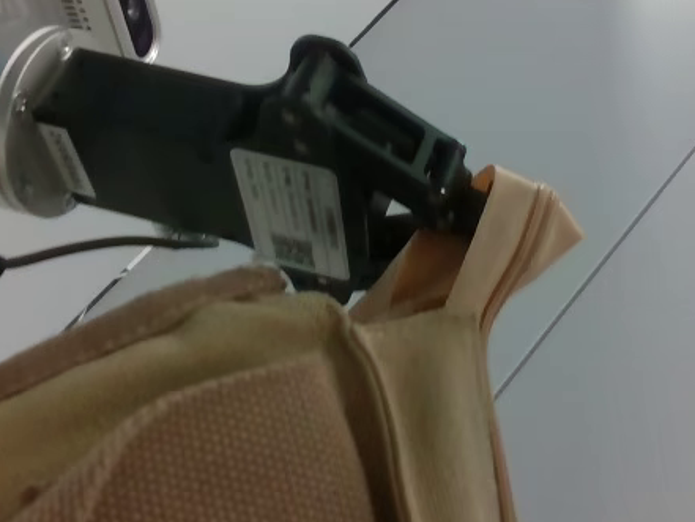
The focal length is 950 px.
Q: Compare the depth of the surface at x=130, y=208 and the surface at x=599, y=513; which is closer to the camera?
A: The surface at x=130, y=208 is nearer the lens.
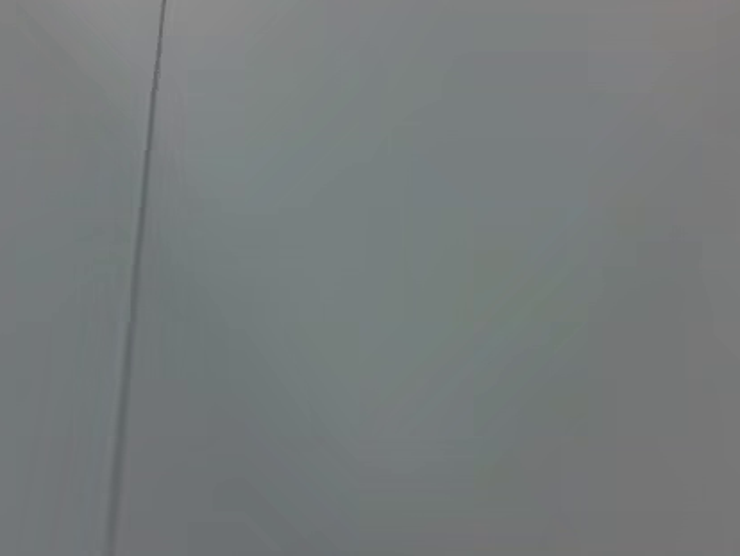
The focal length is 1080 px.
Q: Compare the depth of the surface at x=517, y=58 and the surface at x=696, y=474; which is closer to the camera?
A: The surface at x=696, y=474 is nearer the lens.
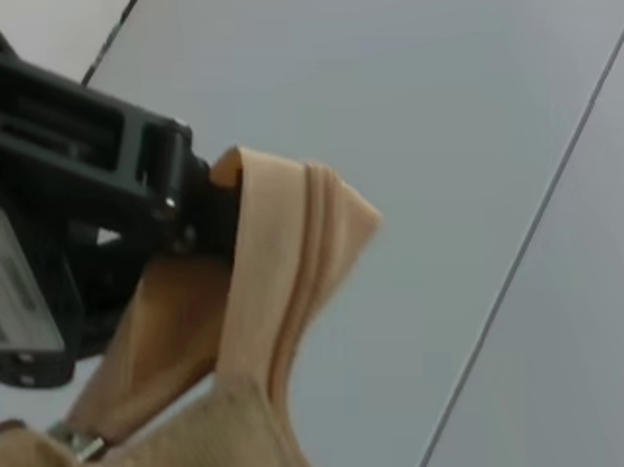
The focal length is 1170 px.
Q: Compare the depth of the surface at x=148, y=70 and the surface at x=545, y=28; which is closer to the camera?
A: The surface at x=545, y=28 is nearer the lens.
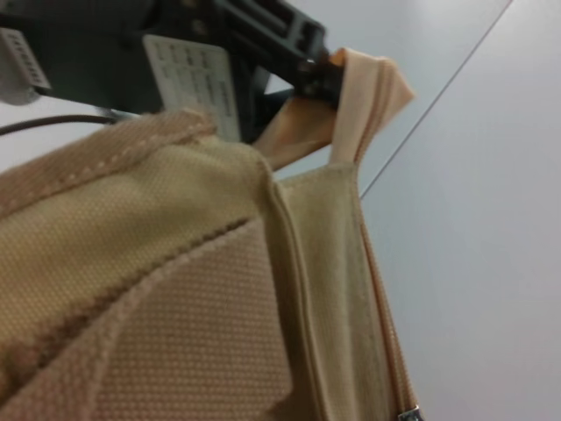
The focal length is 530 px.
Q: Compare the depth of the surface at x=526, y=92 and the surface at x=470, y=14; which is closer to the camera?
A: The surface at x=526, y=92 is nearer the lens.
